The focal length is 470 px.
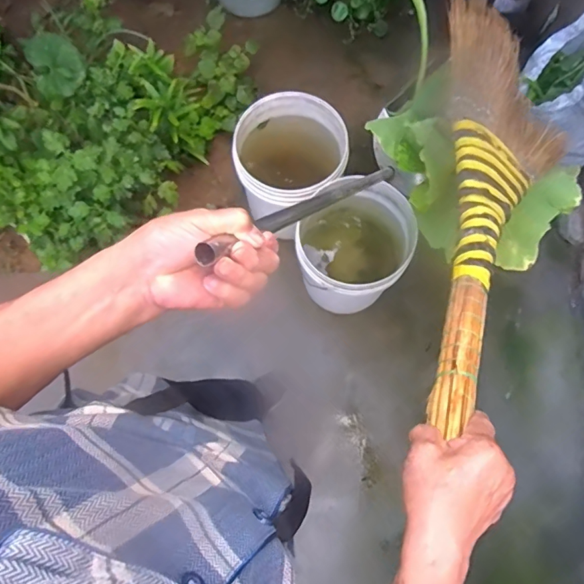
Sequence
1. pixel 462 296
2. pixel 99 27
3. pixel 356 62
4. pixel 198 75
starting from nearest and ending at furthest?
pixel 462 296 < pixel 99 27 < pixel 198 75 < pixel 356 62

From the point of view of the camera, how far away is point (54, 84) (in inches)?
47.70

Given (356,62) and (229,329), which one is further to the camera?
(356,62)

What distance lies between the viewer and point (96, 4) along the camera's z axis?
1315 millimetres

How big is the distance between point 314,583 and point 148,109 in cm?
136.9

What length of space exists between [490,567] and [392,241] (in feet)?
3.427

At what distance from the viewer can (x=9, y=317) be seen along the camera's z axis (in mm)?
361

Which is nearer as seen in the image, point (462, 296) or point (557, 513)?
point (462, 296)

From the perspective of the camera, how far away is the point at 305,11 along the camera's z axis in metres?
1.698

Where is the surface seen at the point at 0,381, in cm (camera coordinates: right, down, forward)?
(-22.4, 6.9, 36.2)

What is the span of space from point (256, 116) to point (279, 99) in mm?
82

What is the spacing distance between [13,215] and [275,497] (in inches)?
44.37

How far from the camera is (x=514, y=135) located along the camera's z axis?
753 mm

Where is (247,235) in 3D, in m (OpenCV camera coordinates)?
(-0.035, -0.045, 0.375)

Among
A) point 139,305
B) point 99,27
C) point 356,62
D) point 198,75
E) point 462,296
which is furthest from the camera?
point 356,62

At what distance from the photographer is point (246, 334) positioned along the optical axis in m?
1.469

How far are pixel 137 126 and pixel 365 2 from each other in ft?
2.905

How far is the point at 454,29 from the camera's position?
0.715 metres

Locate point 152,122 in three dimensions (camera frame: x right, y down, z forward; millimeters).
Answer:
(-355, -433, 1200)

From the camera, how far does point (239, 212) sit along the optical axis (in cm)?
36.6

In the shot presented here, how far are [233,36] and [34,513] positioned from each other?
1.912m

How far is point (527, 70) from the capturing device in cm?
114.5

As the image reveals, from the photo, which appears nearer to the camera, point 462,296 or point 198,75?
point 462,296
